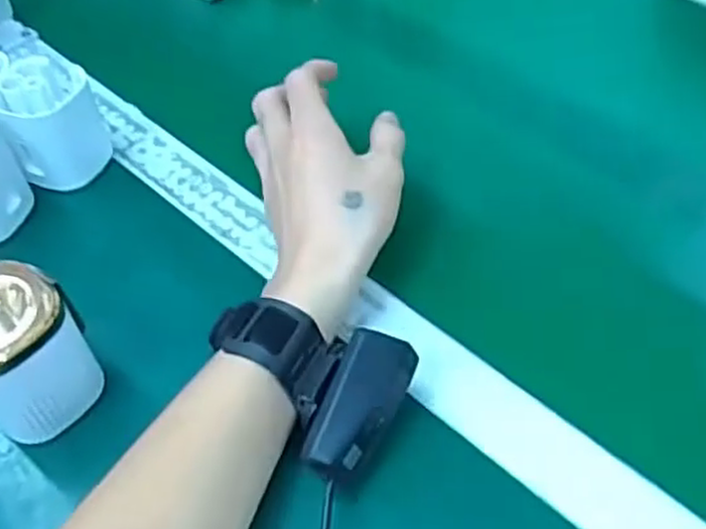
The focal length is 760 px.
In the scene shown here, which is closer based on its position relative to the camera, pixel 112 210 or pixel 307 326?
pixel 307 326

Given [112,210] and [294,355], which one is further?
[112,210]

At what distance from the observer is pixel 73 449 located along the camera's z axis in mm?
390

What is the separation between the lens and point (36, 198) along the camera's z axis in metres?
0.48

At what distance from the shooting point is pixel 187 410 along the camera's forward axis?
0.33m

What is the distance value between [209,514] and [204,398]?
48 millimetres

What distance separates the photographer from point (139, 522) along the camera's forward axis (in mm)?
293

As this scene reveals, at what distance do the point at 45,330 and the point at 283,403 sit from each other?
114mm

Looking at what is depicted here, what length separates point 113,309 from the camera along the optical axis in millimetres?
434

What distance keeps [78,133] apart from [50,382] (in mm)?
186

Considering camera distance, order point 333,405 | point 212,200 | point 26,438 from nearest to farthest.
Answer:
point 333,405 → point 26,438 → point 212,200

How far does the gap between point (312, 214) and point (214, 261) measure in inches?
3.41

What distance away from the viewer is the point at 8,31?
60.8 cm

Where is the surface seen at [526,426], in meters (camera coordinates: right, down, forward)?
(0.089, 0.083, 0.384)

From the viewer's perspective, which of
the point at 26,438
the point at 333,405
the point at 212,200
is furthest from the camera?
the point at 212,200

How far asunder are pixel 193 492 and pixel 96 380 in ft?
0.39

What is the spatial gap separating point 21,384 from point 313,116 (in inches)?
8.08

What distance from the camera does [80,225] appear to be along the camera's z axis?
0.48m

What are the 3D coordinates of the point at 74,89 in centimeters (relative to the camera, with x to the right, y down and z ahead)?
(-17.1, -10.7, 46.9)

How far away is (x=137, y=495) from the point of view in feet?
0.99

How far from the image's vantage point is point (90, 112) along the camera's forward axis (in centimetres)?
50.1

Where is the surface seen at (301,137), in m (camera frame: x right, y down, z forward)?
(-0.029, -0.071, 0.420)

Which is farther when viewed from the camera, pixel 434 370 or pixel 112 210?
pixel 112 210
